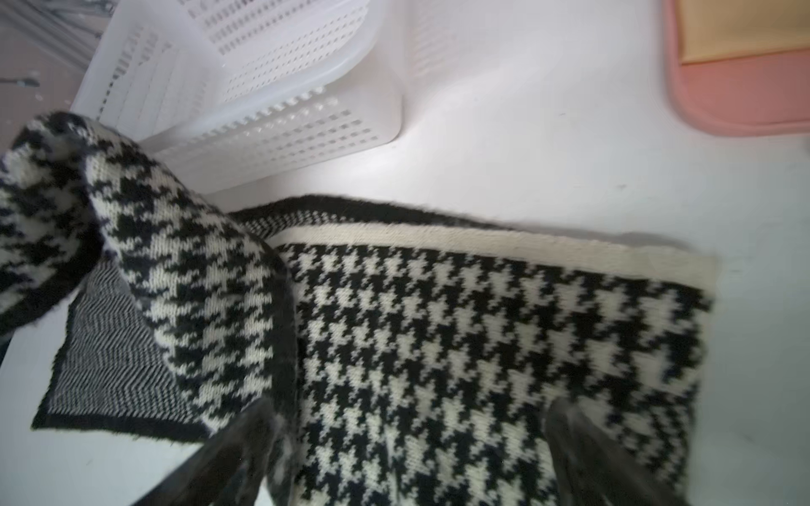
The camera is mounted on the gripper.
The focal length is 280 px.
1. Shift needed to aim at the pink tray near (738,97), excluding any forward motion?
Options: left 0.19 m and up 0.09 m | left 0.19 m and down 0.09 m | right 0.19 m and down 0.09 m | right 0.19 m and up 0.09 m
right 0.19 m and up 0.09 m
2. The pink tray near (738,97) — how far ahead of the fingertips along the approach axis?
Options: 0.47 m | 0.24 m | 0.12 m
0.12 m
